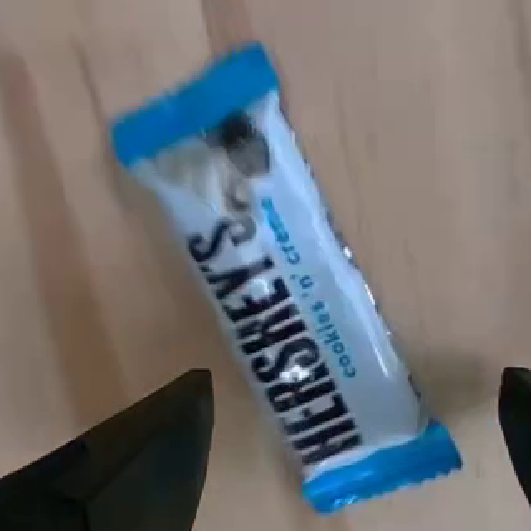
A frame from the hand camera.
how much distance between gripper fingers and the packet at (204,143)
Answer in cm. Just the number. 5.7
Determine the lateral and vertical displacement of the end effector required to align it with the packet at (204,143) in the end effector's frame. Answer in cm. left: 3.1 and up: 4.7
